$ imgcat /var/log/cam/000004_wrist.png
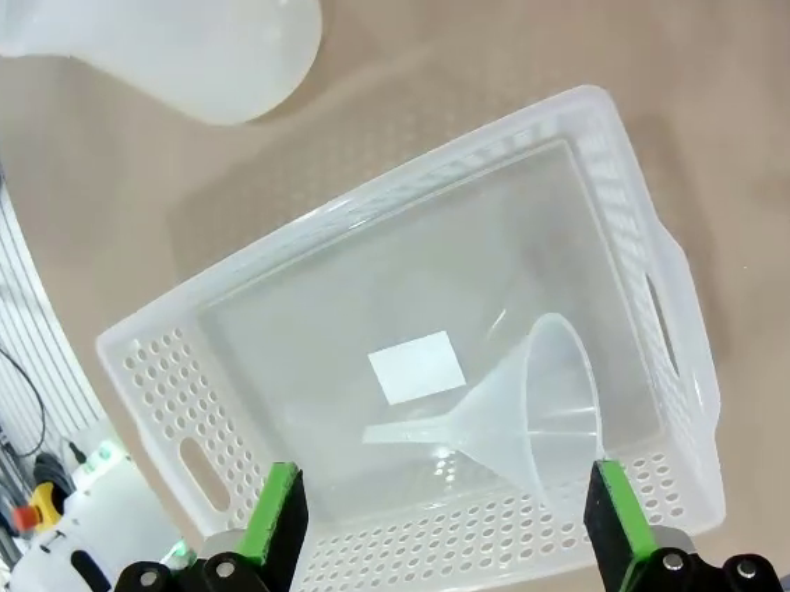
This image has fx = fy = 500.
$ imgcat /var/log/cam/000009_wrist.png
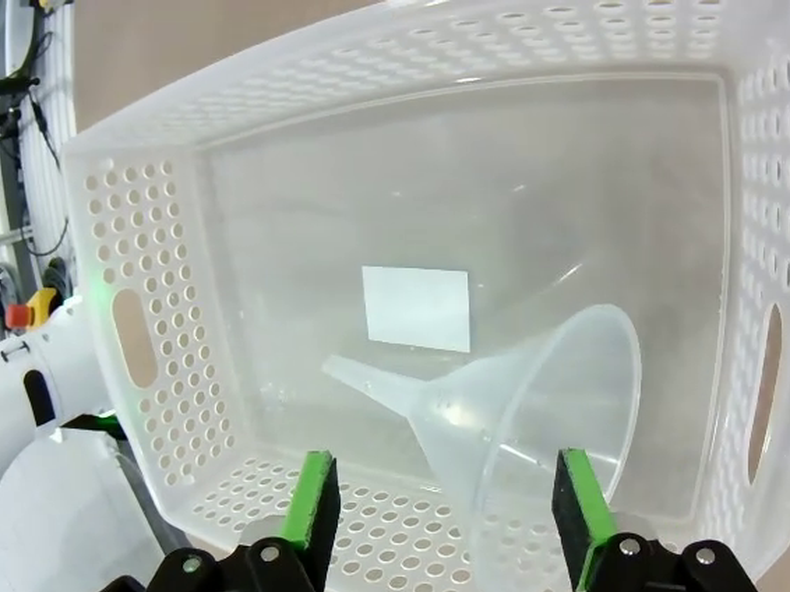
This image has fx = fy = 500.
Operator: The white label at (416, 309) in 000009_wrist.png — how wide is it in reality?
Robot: About 3.6 cm
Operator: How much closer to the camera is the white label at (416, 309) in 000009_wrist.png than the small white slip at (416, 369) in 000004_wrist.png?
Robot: 7.8 cm
